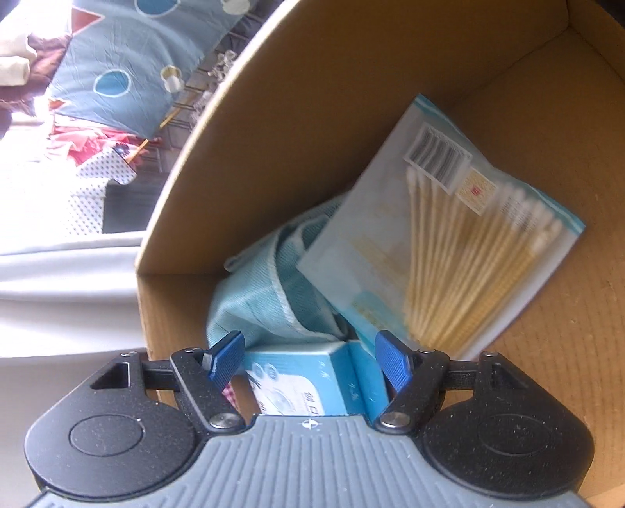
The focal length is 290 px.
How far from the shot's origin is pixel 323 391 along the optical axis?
19.4 centimetres

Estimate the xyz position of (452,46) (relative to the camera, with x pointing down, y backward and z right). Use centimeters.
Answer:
(-10.5, -9.7, 6.8)

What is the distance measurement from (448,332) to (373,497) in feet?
0.425

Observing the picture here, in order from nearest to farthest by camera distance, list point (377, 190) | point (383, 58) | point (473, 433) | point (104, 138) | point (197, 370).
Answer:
point (473, 433), point (197, 370), point (383, 58), point (377, 190), point (104, 138)

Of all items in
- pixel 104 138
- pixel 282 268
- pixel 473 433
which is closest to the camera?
pixel 473 433

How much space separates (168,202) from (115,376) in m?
0.121

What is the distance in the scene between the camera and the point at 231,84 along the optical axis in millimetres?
101

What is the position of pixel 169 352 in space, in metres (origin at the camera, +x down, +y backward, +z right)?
(0.076, -0.229, -0.125)

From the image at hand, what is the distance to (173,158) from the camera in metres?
1.710

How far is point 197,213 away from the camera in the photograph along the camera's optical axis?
0.595ft

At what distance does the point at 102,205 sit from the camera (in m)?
1.052

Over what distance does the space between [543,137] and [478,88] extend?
48mm

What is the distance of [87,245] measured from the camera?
872mm

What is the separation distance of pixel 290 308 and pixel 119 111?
6.055ft

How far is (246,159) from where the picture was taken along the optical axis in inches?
5.84

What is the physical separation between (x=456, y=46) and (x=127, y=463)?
0.185 m

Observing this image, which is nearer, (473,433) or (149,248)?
(473,433)

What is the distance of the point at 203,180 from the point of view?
0.154 meters

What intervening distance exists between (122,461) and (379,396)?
0.567ft

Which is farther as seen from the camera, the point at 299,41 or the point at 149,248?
the point at 149,248

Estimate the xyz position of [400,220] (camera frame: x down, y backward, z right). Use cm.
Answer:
(-2.5, -15.3, 4.9)

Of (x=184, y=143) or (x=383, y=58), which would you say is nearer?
(x=383, y=58)

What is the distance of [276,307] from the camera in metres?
0.182
